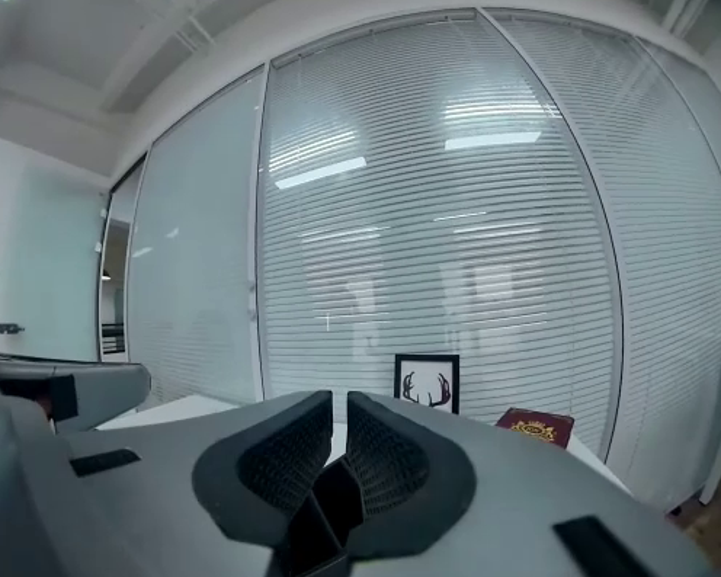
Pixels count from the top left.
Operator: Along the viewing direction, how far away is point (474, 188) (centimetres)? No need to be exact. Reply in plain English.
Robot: Around 55 cm.
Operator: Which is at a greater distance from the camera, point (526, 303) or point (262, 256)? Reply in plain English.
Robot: That would be point (262, 256).
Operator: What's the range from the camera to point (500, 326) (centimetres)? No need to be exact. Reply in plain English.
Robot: 51 cm from the camera.
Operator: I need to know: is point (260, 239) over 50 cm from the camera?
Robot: yes
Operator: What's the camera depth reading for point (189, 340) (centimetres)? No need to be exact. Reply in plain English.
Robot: About 77 cm.
